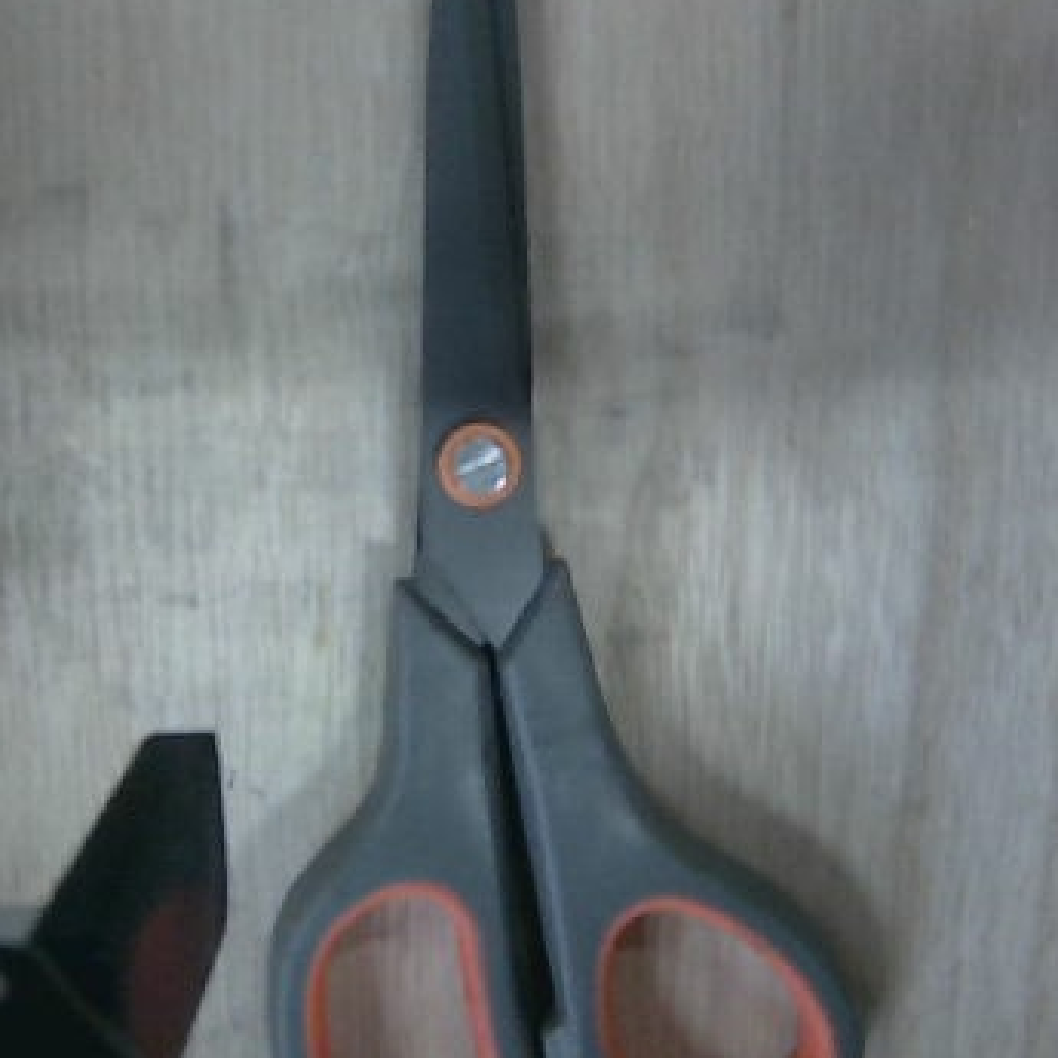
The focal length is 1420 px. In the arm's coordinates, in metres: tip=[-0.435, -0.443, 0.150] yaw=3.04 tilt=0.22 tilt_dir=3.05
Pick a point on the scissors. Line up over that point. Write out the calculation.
Scissors: at (510, 814)
Where the gripper would land: (589, 780)
Gap right in the image ≈ -0.009 m
Gap up in the image ≈ -0.006 m
Image right, in the arm's axes = (cos(yaw), sin(yaw)) = (cos(3.04), sin(3.04)) = (-0.995, 0.101)
Image up, in the arm's axes = (-sin(yaw), cos(yaw)) = (-0.101, -0.995)
Move = gap right × image right + gap up × image up = -0.009 × (-0.995, 0.101) + (-0.006) × (-0.101, -0.995) = (0.010, 0.005) m
Target = tip + move = (-0.435, -0.443) + (0.010, 0.005) = (-0.425, -0.438) m
Length of the move = √(0.010² + 0.005²) = 0.011 m
Lined up to begin with (within 0.02 m)? 0.011 < 0.02, so yes
